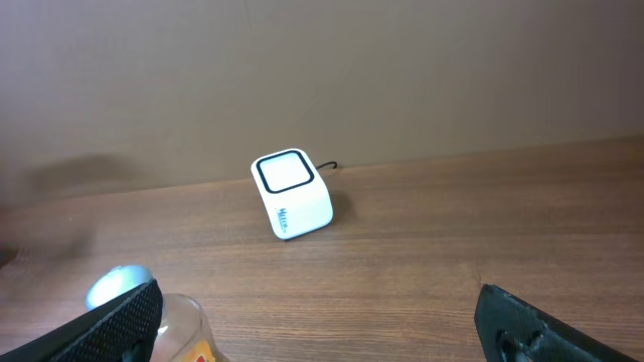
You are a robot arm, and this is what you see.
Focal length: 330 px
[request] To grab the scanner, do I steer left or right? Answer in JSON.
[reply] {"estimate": "left"}
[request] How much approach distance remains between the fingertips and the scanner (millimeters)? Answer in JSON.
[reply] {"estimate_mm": 328}
